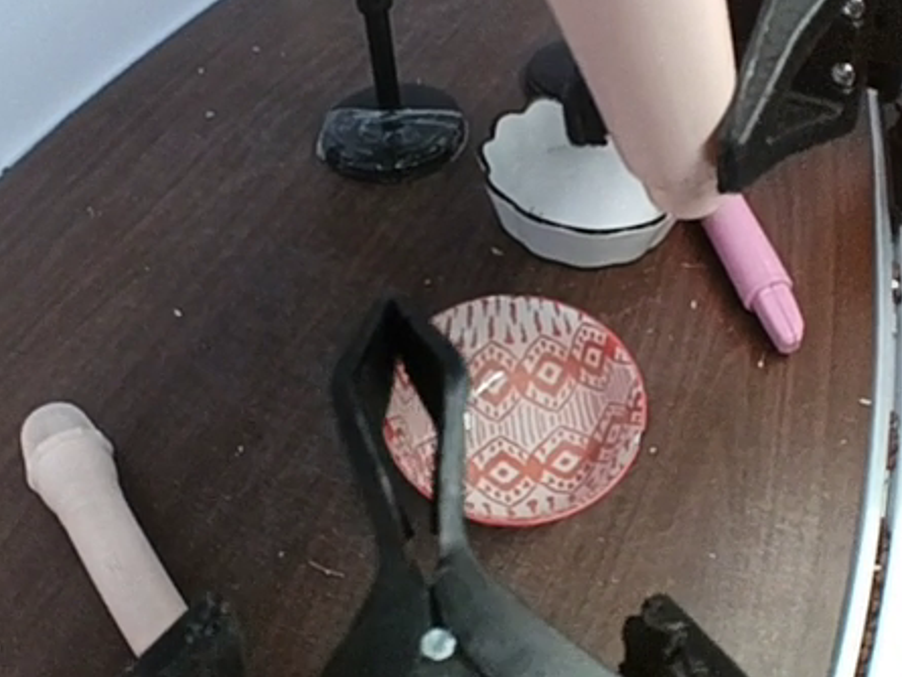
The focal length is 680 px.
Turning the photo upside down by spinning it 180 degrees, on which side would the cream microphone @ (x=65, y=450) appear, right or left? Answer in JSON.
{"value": "right"}
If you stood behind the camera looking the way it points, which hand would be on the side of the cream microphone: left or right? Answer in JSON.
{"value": "left"}
